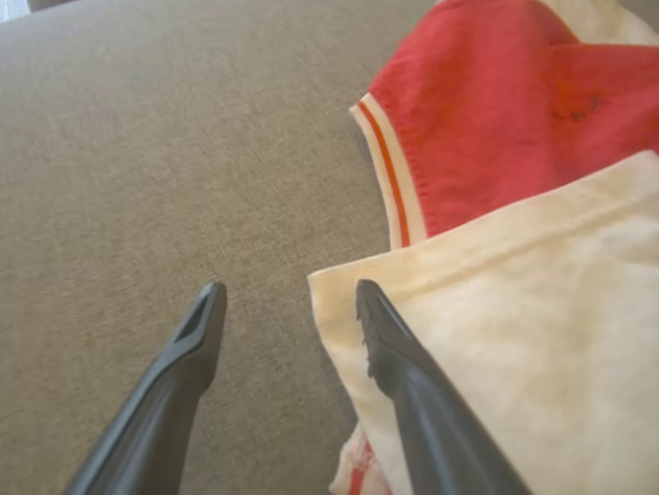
(1) Find the depth of point (114,23).
Solution: approximately 17.5 centimetres
(2) distance camera point (307,152)
Solution: approximately 14.6 centimetres
(3) Point (142,236) is how far from point (362,133)?
Solution: approximately 10.4 centimetres
(4) Point (142,236) — depth?
Solution: approximately 12.3 centimetres
(5) Give the depth of point (449,89) relative to the camera.
Solution: approximately 16.4 centimetres
(6) Find the distance between point (90,335) and the camera.
Solution: approximately 10.7 centimetres
